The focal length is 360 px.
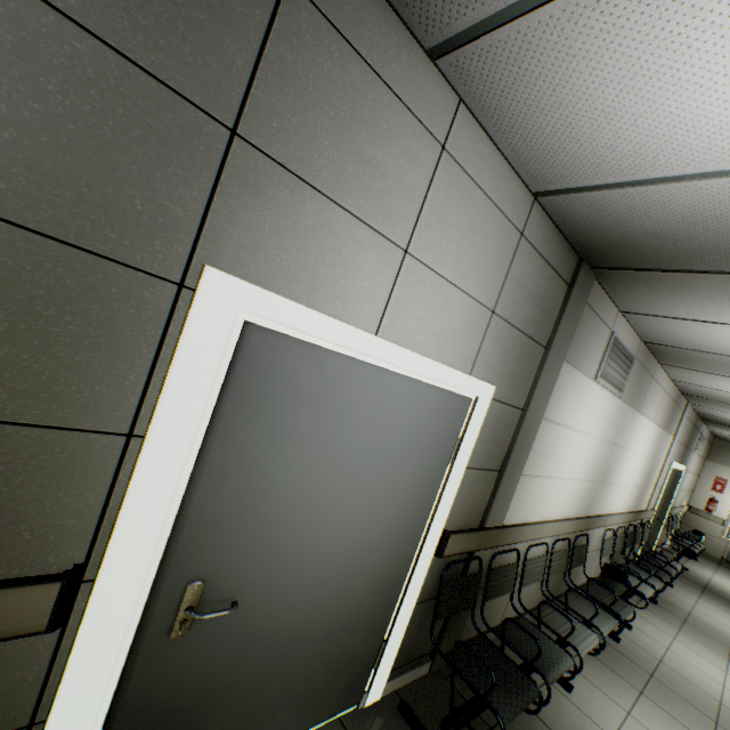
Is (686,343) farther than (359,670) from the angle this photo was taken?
Yes

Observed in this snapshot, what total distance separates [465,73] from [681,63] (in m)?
0.70

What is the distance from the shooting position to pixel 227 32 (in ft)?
3.39

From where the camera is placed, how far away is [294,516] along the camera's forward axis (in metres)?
1.59

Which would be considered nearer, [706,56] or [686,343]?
[706,56]

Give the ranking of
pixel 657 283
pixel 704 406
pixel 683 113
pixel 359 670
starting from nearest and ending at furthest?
pixel 683 113
pixel 359 670
pixel 657 283
pixel 704 406

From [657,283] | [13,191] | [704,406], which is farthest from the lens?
[704,406]

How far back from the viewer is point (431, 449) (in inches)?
82.8

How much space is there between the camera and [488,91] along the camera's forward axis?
1.50 metres

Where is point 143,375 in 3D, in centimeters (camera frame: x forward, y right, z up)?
(111, -68, -3)

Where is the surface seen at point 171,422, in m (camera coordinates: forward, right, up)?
(1.17, -0.62, -0.18)

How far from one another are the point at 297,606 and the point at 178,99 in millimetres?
2024

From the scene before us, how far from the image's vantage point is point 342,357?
1545mm

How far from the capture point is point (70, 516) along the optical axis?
3.55 ft

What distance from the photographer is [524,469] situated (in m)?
3.00

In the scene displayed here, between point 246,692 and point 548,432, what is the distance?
2716 mm

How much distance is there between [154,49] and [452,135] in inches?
46.7

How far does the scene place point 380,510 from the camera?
6.40 ft

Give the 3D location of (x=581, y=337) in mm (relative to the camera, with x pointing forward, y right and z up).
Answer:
(3059, 1811, 234)

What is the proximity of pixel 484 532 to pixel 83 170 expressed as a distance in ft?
9.69

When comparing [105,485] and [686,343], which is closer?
[105,485]

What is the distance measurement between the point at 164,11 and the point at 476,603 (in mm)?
3885

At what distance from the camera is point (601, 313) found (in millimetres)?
3205
